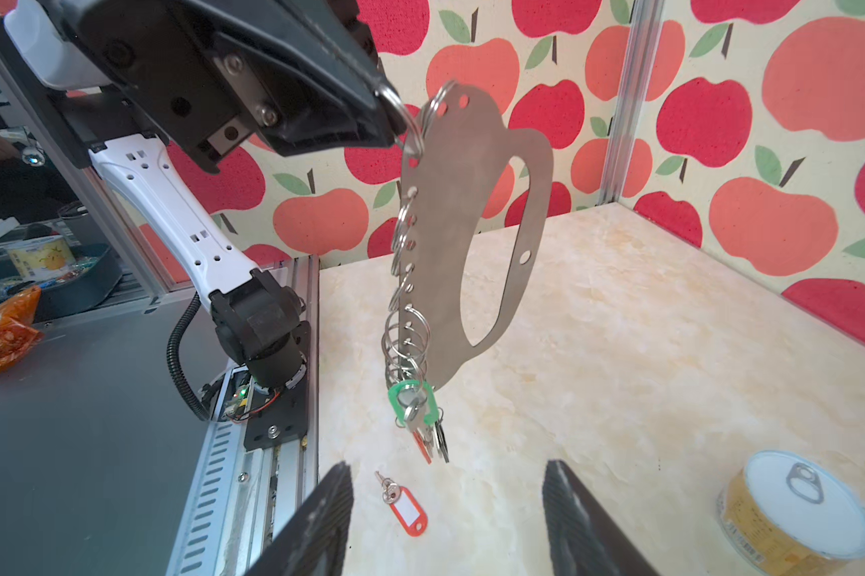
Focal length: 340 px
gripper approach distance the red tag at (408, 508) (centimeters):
14.6
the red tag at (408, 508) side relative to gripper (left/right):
left
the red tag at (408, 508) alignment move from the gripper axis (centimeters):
left 3.6 and down 24.9
